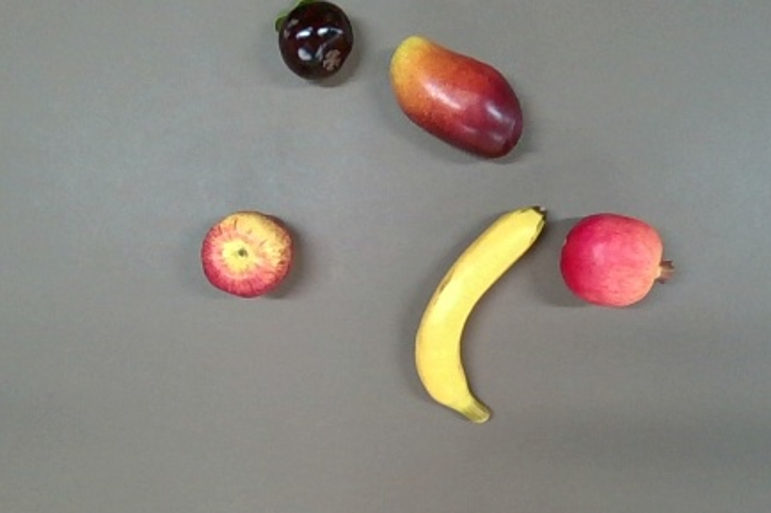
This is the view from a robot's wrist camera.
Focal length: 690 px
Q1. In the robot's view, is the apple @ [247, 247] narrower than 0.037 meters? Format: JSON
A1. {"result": false}

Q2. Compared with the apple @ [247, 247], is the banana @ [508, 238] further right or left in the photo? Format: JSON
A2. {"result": "right"}

